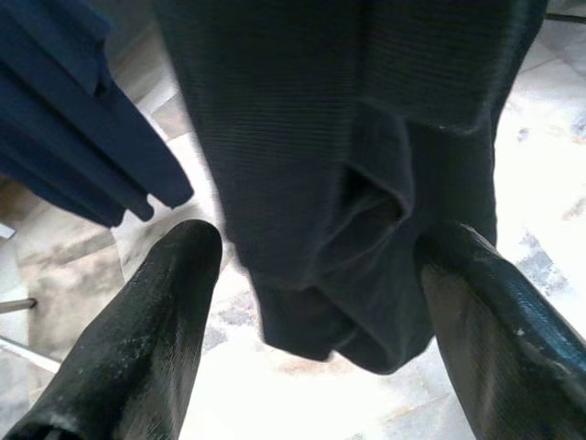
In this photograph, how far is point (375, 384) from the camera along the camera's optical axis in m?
0.68

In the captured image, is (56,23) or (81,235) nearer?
(56,23)

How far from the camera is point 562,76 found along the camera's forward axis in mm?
872

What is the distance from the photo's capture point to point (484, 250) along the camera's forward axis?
0.249ft

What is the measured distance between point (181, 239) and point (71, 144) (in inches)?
26.63

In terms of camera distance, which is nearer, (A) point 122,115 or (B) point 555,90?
(A) point 122,115

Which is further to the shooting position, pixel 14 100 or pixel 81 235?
pixel 81 235

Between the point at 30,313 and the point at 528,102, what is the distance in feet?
4.52

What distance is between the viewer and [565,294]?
2.152 feet

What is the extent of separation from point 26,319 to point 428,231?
1187 mm

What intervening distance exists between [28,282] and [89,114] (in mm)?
703

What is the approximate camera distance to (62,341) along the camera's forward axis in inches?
35.56

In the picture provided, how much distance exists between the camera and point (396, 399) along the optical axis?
2.151 ft

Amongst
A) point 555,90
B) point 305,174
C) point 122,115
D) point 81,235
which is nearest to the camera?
point 305,174

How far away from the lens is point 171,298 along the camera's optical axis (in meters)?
0.07

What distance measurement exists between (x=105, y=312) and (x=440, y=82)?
70 millimetres

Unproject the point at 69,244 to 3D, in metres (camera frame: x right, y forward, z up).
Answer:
(-0.647, 1.058, -0.062)

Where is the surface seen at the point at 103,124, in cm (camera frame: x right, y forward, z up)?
(-32.3, 62.2, 16.8)

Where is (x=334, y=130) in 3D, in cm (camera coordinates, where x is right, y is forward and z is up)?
(0.8, 7.1, 1.8)

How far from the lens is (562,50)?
0.90 m

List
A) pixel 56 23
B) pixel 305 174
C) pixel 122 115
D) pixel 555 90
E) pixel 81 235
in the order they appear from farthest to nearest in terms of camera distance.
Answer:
pixel 81 235
pixel 555 90
pixel 122 115
pixel 56 23
pixel 305 174

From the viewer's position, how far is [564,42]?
35.90 inches

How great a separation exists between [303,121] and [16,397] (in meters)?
1.12
